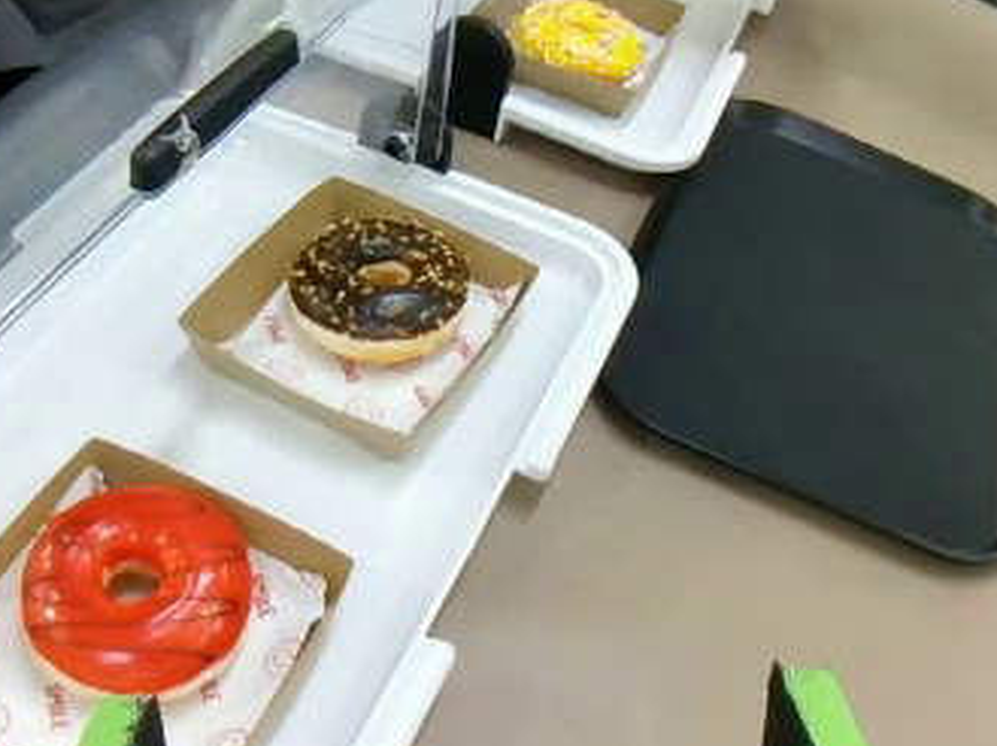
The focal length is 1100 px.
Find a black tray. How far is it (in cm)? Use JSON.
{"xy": [834, 322], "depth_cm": 62.2}
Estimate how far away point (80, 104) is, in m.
0.37
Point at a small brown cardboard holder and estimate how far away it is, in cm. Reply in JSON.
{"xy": [234, 295], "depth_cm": 54.7}
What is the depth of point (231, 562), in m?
0.43
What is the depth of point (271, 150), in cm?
64.8
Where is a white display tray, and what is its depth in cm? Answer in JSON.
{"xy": [95, 362], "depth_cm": 53.2}
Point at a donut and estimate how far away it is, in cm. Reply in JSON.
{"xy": [140, 568], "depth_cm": 42.7}
